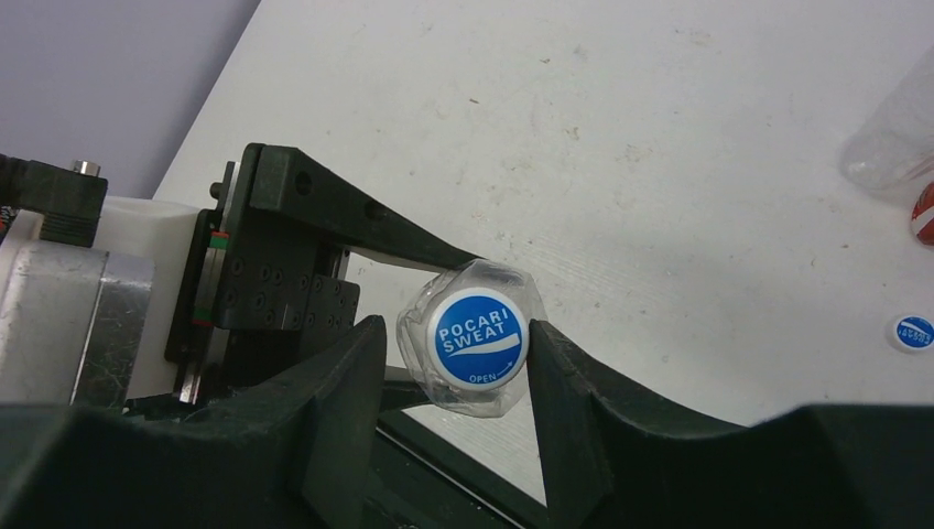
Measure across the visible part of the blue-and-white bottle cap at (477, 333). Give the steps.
True span ≈ 2.9 cm
Opposite edges: (477, 287), (477, 390)
Span in the image = 390 - 287 = 103 px
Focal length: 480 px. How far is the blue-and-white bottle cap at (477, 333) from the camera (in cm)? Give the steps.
Depth = focal length × true span / span in the image = 480 × 2.9 / 103 = 13.5 cm
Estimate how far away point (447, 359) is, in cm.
13.3
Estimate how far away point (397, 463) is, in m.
0.50
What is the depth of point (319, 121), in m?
0.62
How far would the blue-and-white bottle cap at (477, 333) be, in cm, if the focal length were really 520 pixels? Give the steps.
Depth = focal length × true span / span in the image = 520 × 2.9 / 103 = 14.6 cm
